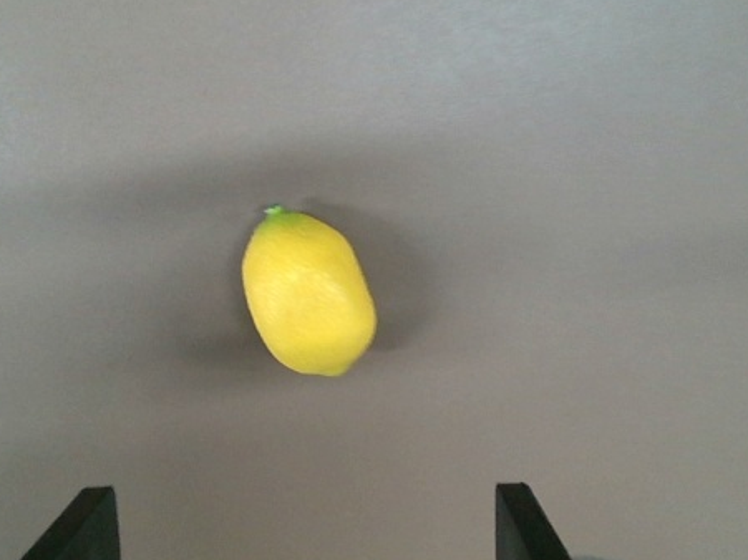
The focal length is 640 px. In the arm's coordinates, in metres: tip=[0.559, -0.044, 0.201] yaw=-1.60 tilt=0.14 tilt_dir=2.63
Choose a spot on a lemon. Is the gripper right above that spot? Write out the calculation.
Lemon: at (310, 305)
Spot straight below the gripper: (345, 309)
Error right in the image ≈ -0.016 m
Error up in the image ≈ 0.003 m
Image right, in the arm's axes = (cos(yaw), sin(yaw)) = (cos(-1.60), sin(-1.60)) = (-0.029, -1.000)
Image up, in the arm's axes = (-sin(yaw), cos(yaw)) = (1.000, -0.029)
Move = error right * image right + error up * image up = -0.016 * (-0.029, -1.000) + 0.003 * (1.000, -0.029) = (0.003, 0.016) m
Target = tip + move = (0.559, -0.044) + (0.003, 0.016) = (0.562, -0.028) m
Length of the move = sqrt(0.003^2 + 0.016^2) = 0.016 m
Lined up (within 0.02 m)? 0.016 < 0.02, so yes
